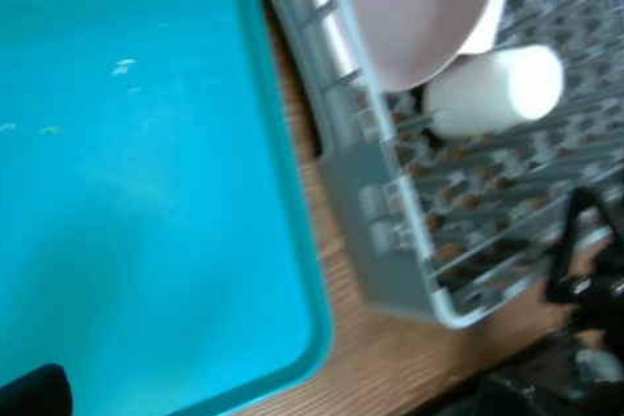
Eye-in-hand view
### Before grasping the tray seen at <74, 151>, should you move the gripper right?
no

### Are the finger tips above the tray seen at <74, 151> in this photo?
no

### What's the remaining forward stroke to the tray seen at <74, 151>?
25.0 cm

